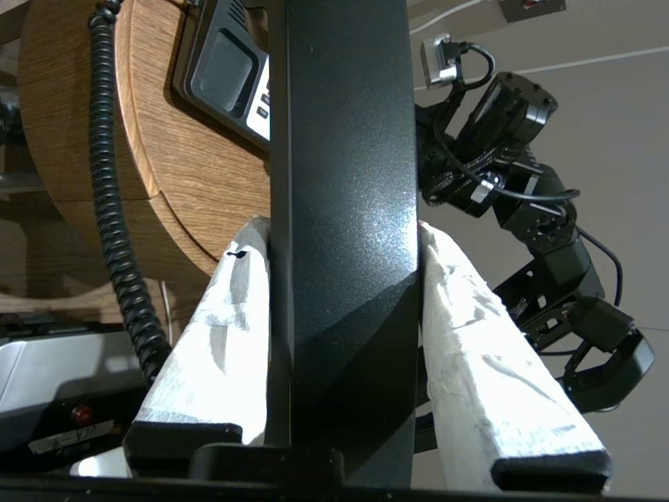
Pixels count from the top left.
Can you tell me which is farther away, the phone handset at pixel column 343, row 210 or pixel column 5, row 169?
pixel column 5, row 169

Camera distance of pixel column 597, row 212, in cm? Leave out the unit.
92.8

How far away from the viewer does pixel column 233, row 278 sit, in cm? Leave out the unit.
8.8

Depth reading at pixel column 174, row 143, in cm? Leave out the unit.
37.1

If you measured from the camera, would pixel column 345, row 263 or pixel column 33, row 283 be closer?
pixel column 345, row 263

